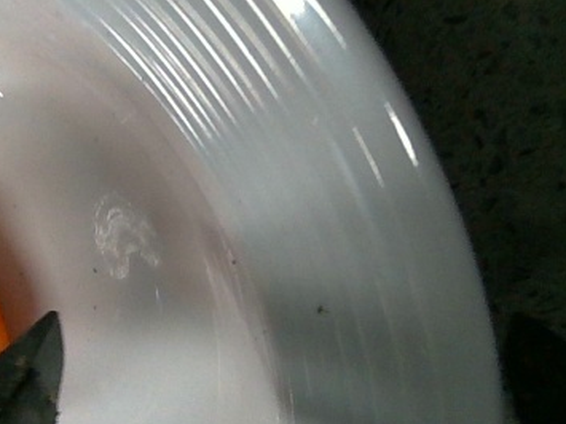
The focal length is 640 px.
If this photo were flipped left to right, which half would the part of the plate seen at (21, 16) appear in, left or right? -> right
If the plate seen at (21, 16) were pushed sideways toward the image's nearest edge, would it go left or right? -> left
